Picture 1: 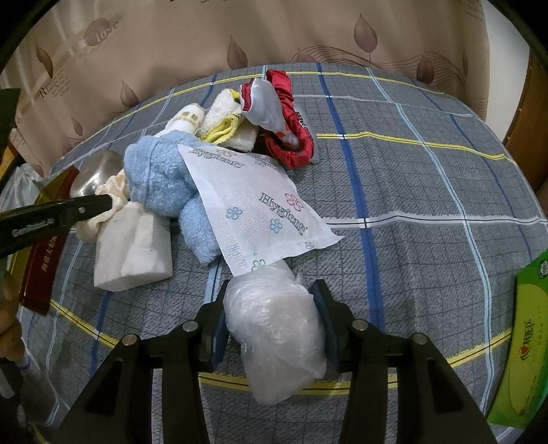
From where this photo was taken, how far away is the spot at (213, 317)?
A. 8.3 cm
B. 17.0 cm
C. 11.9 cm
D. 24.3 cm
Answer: A. 8.3 cm
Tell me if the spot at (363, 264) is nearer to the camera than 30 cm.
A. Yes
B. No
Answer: A. Yes
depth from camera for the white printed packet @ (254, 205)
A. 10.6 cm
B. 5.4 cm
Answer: A. 10.6 cm
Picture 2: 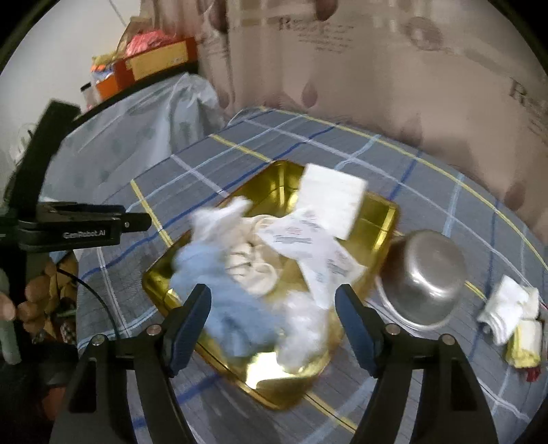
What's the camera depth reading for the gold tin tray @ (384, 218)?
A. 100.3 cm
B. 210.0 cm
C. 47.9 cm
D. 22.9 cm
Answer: D. 22.9 cm
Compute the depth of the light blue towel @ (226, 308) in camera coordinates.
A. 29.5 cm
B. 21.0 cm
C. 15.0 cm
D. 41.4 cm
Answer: C. 15.0 cm
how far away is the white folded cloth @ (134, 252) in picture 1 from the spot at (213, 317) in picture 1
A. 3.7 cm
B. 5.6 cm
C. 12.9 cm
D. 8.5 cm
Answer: D. 8.5 cm
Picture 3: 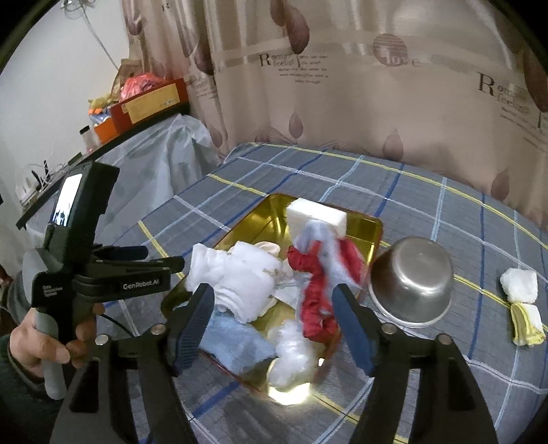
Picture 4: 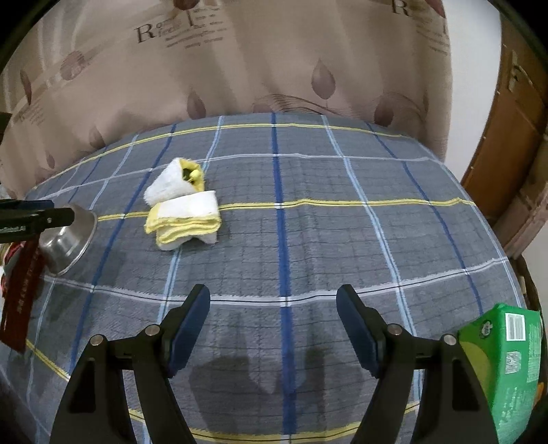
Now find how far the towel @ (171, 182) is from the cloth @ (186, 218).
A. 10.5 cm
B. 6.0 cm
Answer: B. 6.0 cm
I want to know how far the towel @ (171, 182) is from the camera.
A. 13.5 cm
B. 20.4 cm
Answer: B. 20.4 cm
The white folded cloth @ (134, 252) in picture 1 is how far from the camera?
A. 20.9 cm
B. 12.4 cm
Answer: B. 12.4 cm
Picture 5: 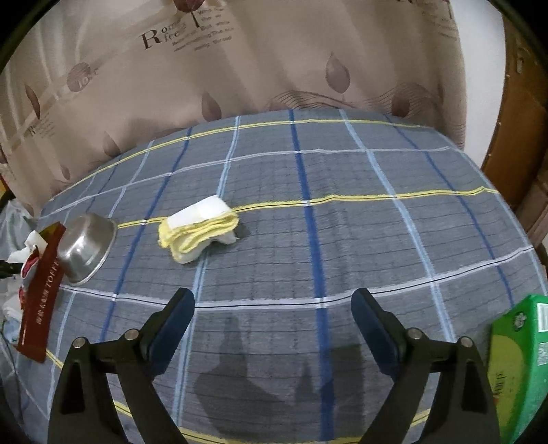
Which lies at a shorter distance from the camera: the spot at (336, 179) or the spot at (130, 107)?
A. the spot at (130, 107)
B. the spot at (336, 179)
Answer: B. the spot at (336, 179)
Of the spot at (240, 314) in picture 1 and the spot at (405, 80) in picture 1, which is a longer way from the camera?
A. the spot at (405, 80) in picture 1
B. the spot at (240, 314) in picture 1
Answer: A. the spot at (405, 80) in picture 1
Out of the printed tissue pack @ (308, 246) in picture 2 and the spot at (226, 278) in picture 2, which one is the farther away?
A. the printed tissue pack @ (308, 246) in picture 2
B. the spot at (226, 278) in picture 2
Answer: A. the printed tissue pack @ (308, 246) in picture 2
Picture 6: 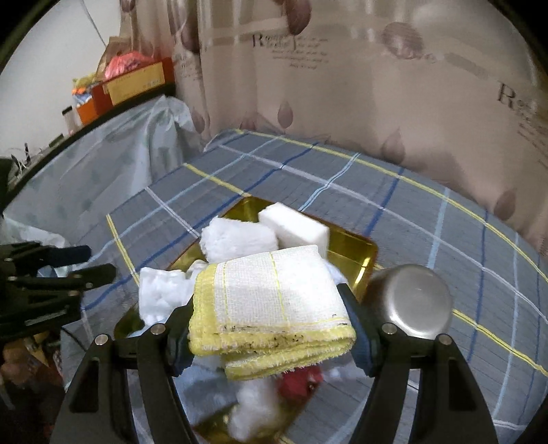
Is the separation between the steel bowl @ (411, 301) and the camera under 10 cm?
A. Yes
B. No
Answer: B. No
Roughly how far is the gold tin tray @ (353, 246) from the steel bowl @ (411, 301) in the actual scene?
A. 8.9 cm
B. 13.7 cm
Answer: A. 8.9 cm
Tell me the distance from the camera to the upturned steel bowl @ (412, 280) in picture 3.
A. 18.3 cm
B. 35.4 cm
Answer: A. 18.3 cm
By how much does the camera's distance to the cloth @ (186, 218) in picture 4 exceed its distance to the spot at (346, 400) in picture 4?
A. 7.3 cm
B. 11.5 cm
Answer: A. 7.3 cm
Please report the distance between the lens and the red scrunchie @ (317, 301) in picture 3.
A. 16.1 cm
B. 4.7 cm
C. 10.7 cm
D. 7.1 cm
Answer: A. 16.1 cm
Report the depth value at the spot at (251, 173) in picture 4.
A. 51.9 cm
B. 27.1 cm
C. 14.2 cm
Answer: B. 27.1 cm
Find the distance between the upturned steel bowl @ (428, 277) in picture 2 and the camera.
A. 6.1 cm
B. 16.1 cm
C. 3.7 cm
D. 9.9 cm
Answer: B. 16.1 cm
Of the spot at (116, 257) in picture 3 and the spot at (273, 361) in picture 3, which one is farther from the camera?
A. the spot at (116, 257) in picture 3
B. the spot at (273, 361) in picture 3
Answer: A. the spot at (116, 257) in picture 3
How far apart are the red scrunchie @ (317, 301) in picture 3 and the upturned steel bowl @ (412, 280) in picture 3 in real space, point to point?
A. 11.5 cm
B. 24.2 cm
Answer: A. 11.5 cm
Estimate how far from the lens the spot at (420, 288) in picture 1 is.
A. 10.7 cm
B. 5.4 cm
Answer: A. 10.7 cm
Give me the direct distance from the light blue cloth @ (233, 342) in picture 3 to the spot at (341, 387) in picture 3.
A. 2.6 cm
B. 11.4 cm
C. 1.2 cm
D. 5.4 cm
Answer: B. 11.4 cm
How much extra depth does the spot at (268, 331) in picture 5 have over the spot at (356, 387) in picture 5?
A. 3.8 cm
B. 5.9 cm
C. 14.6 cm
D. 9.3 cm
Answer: A. 3.8 cm
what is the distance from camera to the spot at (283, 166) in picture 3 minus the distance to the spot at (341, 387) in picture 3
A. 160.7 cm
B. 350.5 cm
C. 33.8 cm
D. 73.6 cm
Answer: C. 33.8 cm
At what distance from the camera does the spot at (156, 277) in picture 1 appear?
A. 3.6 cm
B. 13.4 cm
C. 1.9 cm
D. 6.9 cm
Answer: B. 13.4 cm
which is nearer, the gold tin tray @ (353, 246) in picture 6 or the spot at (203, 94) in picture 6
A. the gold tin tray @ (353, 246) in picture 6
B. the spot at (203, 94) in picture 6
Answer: A. the gold tin tray @ (353, 246) in picture 6
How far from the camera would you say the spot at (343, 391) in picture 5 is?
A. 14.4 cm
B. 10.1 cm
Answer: B. 10.1 cm
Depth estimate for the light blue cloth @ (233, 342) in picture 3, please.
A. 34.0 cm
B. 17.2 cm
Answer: B. 17.2 cm
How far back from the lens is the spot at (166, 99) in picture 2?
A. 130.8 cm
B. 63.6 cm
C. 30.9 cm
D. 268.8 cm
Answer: B. 63.6 cm
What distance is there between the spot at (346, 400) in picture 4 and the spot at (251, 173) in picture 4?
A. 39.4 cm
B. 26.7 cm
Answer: B. 26.7 cm
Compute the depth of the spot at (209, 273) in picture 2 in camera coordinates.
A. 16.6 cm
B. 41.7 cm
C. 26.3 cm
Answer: A. 16.6 cm
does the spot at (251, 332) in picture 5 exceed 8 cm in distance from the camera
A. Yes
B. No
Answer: A. Yes
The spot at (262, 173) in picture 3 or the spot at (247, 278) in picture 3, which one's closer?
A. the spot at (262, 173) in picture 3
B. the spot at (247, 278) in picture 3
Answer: B. the spot at (247, 278) in picture 3
